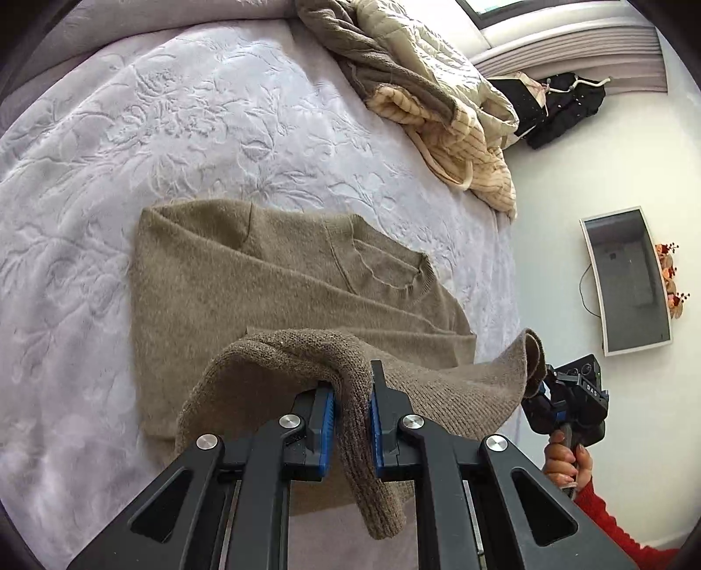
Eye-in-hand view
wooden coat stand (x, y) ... No wooden coat stand visible
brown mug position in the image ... Not in frame
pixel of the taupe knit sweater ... (x=263, y=280)
